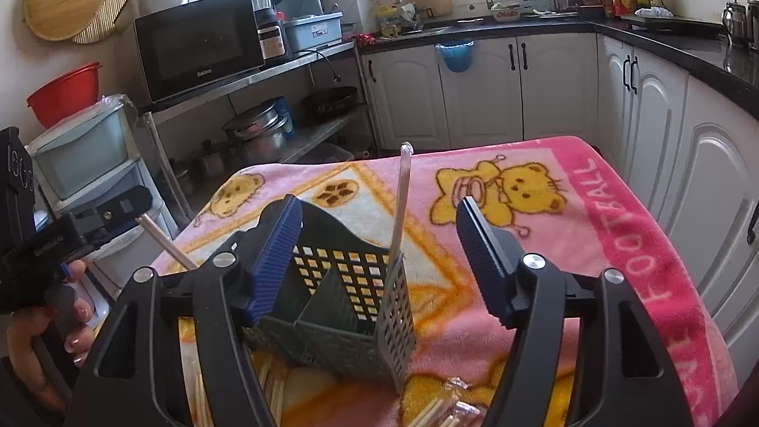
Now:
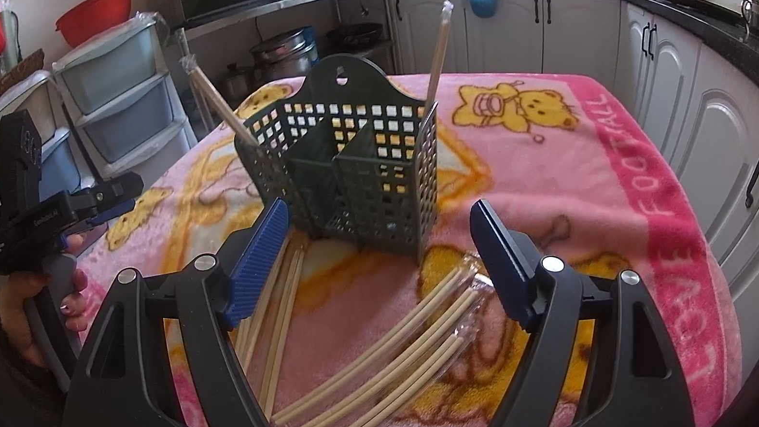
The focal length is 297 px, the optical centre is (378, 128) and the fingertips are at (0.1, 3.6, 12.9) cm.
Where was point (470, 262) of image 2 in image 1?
[452, 390]
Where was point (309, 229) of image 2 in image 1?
[286, 359]
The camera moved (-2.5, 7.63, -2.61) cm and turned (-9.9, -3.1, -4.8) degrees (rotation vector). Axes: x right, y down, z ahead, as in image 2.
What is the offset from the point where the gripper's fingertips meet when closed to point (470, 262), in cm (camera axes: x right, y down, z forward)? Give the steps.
In image 1: (452, 390)
Lens distortion: too large to triangulate
Depth by eye: about 22.9 cm
Right of the camera: about 8.0 cm
Down from the camera: about 11.6 cm
Offset = (right, down, depth) - fingertips = (8.0, 11.6, 22.9) - (0.1, 3.6, 12.9) = (7.9, 8.0, 10.0) cm
Between the fingers? no
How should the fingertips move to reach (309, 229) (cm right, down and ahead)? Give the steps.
In image 1: (286, 359)
Lens distortion: too large to triangulate
Depth by eye: about 27.9 cm
Right of the camera: about -6.9 cm
Down from the camera: about 10.1 cm
Offset = (right, down, depth) - fingertips = (-6.9, 10.1, 27.9) - (0.1, 3.6, 12.9) = (-7.0, 6.5, 15.0) cm
Between the fingers? no
